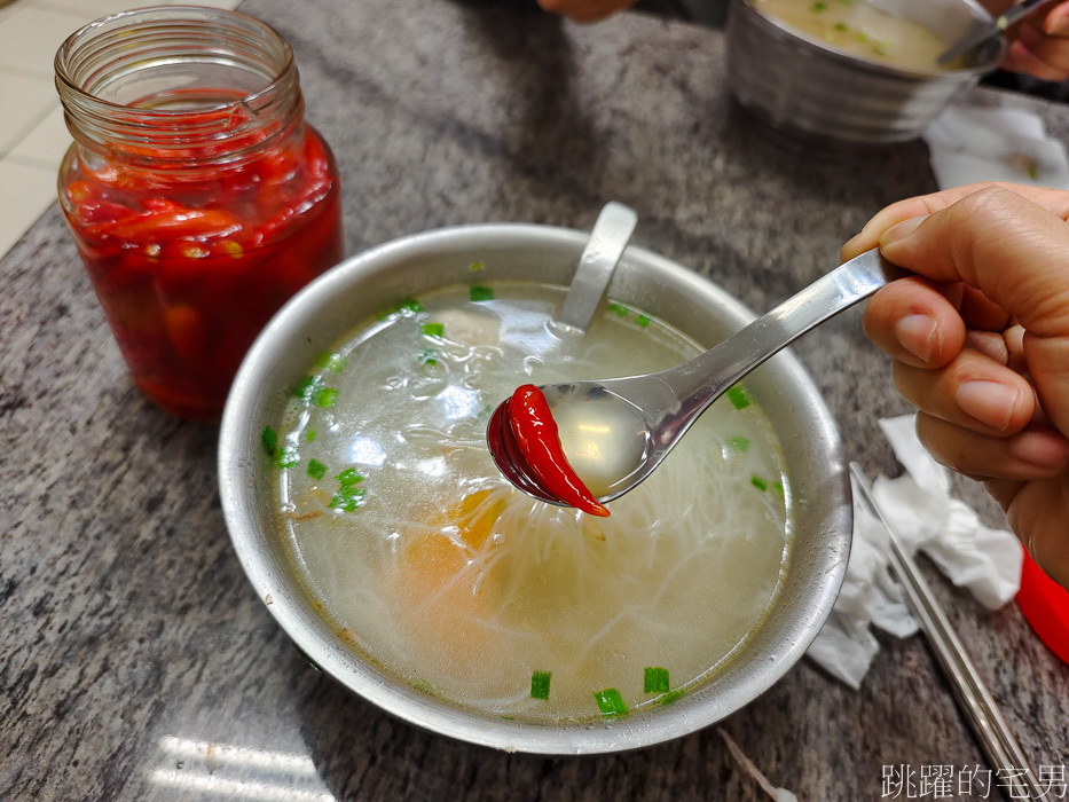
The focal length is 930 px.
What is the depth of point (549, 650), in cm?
23.8
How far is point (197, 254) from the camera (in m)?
0.251
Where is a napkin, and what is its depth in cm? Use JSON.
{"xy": [917, 532], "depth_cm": 29.4}
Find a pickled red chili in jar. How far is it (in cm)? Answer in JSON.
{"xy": [190, 189], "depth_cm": 25.4}
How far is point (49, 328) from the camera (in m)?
0.318
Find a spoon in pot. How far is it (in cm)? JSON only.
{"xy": [669, 396], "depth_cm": 25.7}
